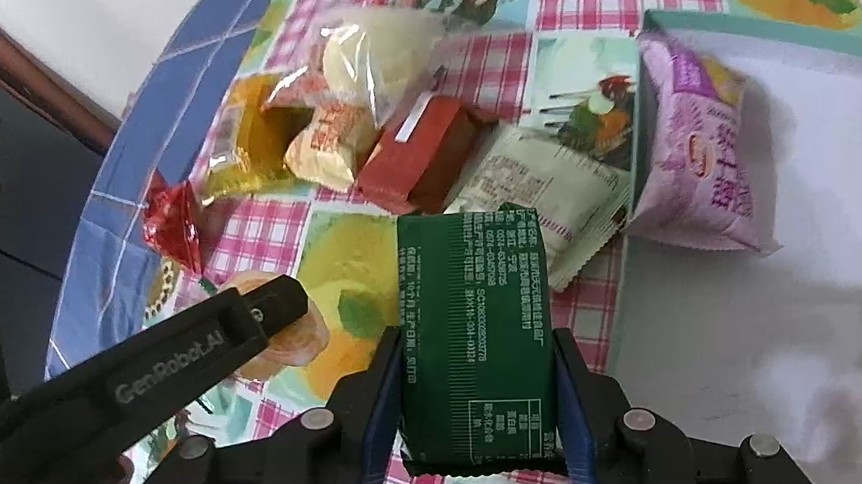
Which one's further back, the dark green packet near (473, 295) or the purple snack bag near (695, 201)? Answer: The purple snack bag is deeper.
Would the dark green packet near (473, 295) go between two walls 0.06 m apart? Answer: yes
